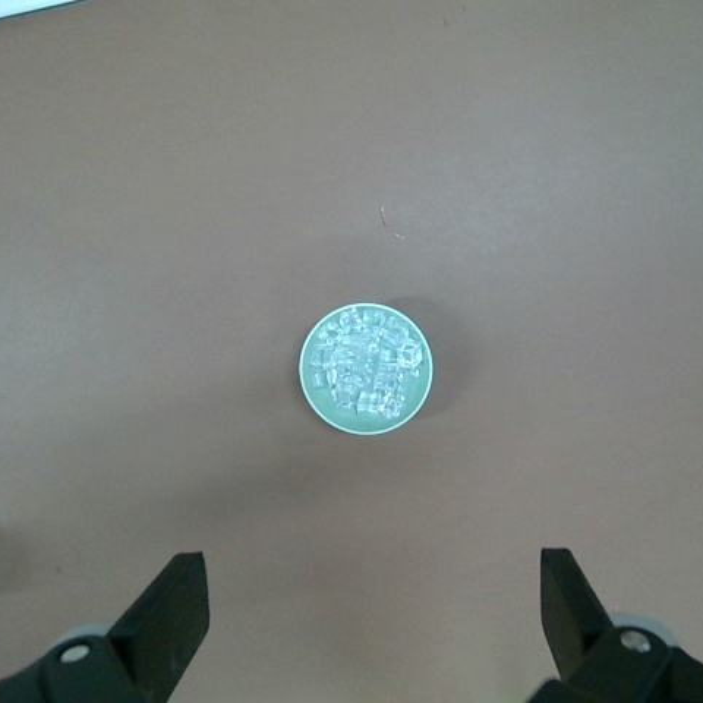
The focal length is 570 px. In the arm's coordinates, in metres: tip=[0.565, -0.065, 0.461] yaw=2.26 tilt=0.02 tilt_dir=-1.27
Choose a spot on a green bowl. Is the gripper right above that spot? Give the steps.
Green bowl: at (358, 423)
Going straight down, the gripper lands at: (404, 367)
Error right in the image ≈ -0.049 m
Error up in the image ≈ -0.058 m
Image right, in the arm's axes = (cos(yaw), sin(yaw)) = (cos(2.26), sin(2.26)) = (-0.636, 0.772)
Image up, in the arm's axes = (-sin(yaw), cos(yaw)) = (-0.772, -0.636)
Move = error right * image right + error up * image up = -0.049 * (-0.636, 0.772) + (-0.058) * (-0.772, -0.636) = (0.076, -0.001) m
Goal = tip + move = (0.565, -0.065) + (0.076, -0.001) = (0.641, -0.066) m
Length of the move = sqrt(0.076^2 + (-0.001)^2) = 0.076 m
Lined up (within 0.02 m)? 0.076 >= 0.02, so no
